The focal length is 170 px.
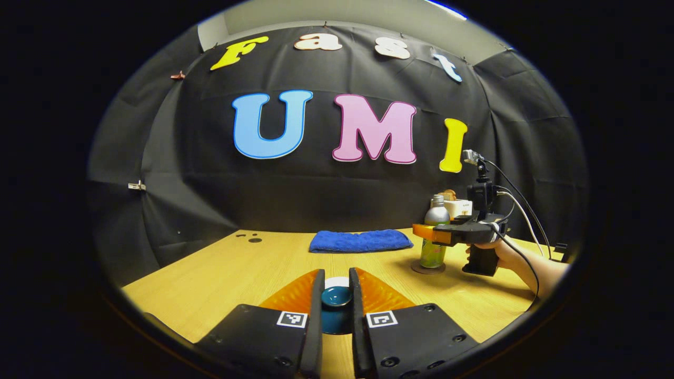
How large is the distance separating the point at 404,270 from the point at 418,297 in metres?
0.126

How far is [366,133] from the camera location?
632 millimetres

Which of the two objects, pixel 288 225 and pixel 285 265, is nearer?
pixel 285 265

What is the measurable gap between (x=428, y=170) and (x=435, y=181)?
7.3 centimetres

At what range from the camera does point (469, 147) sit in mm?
681

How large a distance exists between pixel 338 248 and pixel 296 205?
266 millimetres

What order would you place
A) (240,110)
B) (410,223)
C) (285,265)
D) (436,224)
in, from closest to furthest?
(436,224) < (285,265) < (240,110) < (410,223)

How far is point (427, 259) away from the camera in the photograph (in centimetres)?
33.6

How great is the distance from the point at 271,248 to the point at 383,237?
40.3cm

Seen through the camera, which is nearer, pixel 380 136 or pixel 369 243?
pixel 369 243

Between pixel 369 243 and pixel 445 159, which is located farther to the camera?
pixel 445 159

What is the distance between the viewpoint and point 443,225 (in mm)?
288

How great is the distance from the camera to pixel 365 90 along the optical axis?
0.609 metres

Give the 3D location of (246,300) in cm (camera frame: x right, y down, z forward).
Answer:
(-16.2, 22.2, 21.7)

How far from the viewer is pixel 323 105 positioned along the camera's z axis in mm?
594

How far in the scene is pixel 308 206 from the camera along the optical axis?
2.204 ft

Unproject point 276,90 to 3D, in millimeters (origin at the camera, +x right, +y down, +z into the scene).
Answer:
(-245, -487, 551)

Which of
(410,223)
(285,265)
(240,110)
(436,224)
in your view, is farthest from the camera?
(410,223)

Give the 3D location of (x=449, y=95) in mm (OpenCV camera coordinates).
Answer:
(667, -649, 652)

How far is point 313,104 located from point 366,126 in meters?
0.239

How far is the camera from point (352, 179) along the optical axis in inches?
26.35

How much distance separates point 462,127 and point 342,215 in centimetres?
83.7

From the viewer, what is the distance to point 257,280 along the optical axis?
0.299m
